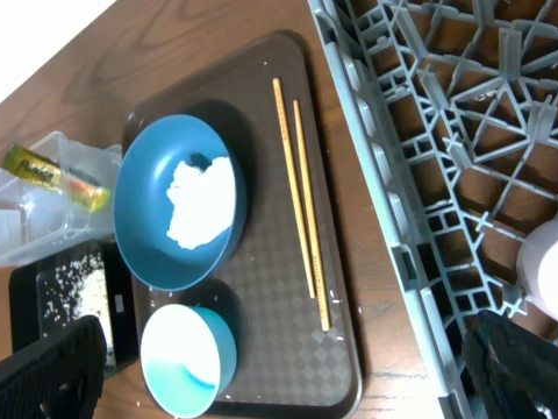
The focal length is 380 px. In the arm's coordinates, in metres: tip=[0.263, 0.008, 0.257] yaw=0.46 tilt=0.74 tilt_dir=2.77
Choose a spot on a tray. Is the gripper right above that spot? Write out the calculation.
Tray: pixel (298, 377)
Going straight down, the gripper lands at: (432, 280)
Gap right in the image ≈ -0.140 m
Gap up in the image ≈ -0.111 m
Image right, in the arm's axes = (cos(yaw), sin(yaw)) = (cos(0.46), sin(0.46)) = (0.896, 0.444)
Image up, in the arm's axes = (-sin(yaw), cos(yaw)) = (-0.444, 0.896)
Move = gap right × image right + gap up × image up = -0.140 × (0.896, 0.444) + (-0.111) × (-0.444, 0.896) = (-0.076, -0.162) m
Goal = tip + move = (0.263, 0.008) + (-0.076, -0.162) = (0.187, -0.154) m
Distance to move = √((-0.076)² + (-0.162)²) = 0.179 m
Lined up (within 0.02 m)? 0.179 ≥ 0.02, so no
